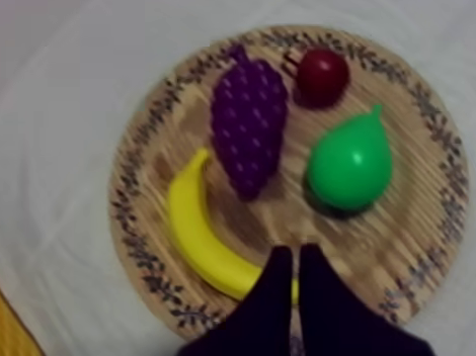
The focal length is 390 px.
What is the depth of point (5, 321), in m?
0.267
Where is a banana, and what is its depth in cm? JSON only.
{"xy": [200, 230], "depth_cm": 30.1}
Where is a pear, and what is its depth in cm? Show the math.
Location: (350, 164)
Opposite edges: (339, 123), (358, 210)
Size in pixels = sqrt((358 - 339)^2 + (210 - 123)^2) = 89 px
Real size: about 7.0 cm
Depth = focal length * real size / size in pixels = 390 * 7.0 / 89 = 30.7 cm
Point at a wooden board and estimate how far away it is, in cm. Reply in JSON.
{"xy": [440, 144], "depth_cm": 34.5}
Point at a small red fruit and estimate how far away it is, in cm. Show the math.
Location: (322, 76)
Opposite edges: (295, 78), (348, 78)
Size in pixels = 348 - 295 = 53 px
Real size: about 4.8 cm
Depth = focal length * real size / size in pixels = 390 * 4.8 / 53 = 35.3 cm
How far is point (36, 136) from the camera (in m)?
0.391
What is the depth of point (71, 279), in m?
0.331
